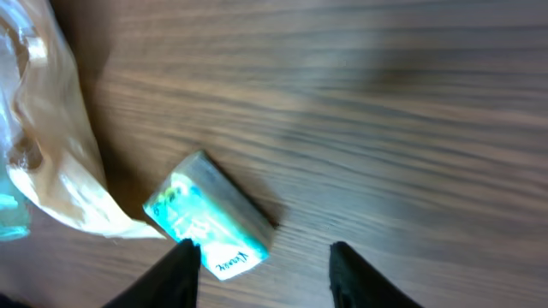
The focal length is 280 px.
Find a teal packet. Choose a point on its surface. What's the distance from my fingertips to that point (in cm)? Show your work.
Where the fingertips would meet: pixel (271, 254), depth ≈ 9.5 cm
Teal packet: pixel (197, 205), depth ≈ 15.6 cm
Forward = object depth − fingertip depth = 15.6 − 9.5 = 6.1 cm
Right of the fingertips ≈ -4.2 cm
Down from the fingertips ≈ -0.5 cm
Distance = √(forward² + right² + down²) = √(6.1² + (-4.2)² + (-0.5)²) = 7.4 cm
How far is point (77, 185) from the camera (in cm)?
17.0
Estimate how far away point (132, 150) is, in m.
0.20
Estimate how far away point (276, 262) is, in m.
0.20
